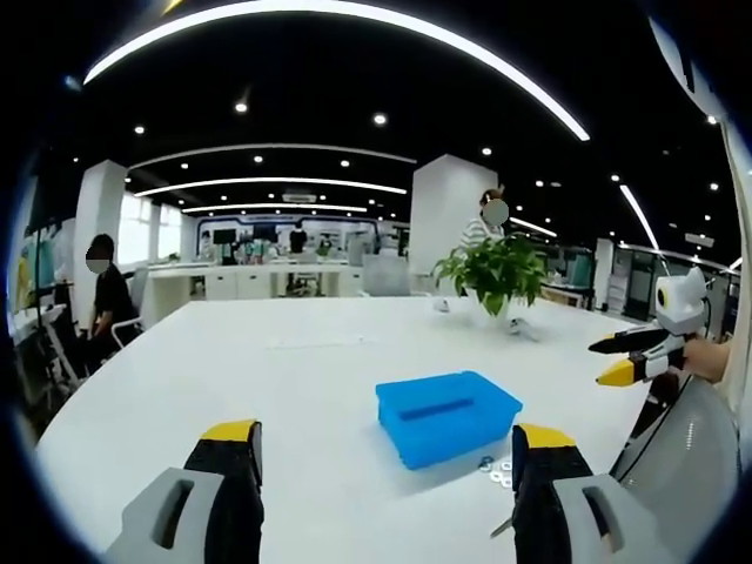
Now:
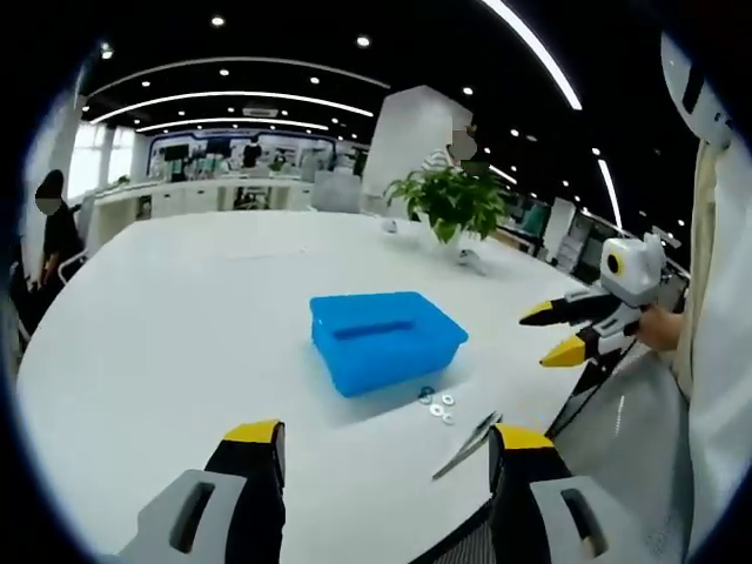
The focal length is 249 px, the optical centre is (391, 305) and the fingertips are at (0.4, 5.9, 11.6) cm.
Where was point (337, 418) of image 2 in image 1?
[404, 489]
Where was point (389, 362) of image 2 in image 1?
[450, 437]
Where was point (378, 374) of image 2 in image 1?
[441, 448]
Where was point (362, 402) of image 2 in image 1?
[427, 474]
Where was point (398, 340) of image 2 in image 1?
[459, 416]
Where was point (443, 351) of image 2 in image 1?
[500, 423]
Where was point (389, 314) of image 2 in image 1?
[449, 394]
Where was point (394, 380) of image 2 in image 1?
[456, 452]
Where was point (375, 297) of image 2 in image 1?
[435, 380]
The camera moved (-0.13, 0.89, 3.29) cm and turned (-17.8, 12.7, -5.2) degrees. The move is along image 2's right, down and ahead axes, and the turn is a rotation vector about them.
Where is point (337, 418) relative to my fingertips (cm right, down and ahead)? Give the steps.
Match in image 1: (404, 489)
Lens distortion: too large to triangulate
Depth by eye ≈ 21.4 cm
Right of the camera ≈ -5.0 cm
Down from the camera ≈ 10.7 cm
From the fingertips = (right, down, depth) - fingertips = (-5.0, 10.7, 21.4) - (0.4, 5.9, 11.6) = (-5.4, 4.8, 9.8) cm
Would closing now pinch that exact spot? no
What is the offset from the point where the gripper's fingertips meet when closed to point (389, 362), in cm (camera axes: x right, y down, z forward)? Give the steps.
Match in image 1: (450, 437)
Lens distortion: too large to triangulate
Depth by eye ≈ 23.8 cm
Right of the camera ≈ -0.2 cm
Down from the camera ≈ 5.6 cm
From the fingertips = (right, down, depth) - fingertips = (-0.2, 5.6, 23.8) - (0.4, 5.9, 11.6) = (-0.6, -0.3, 12.2) cm
Would closing now pinch that exact spot? no
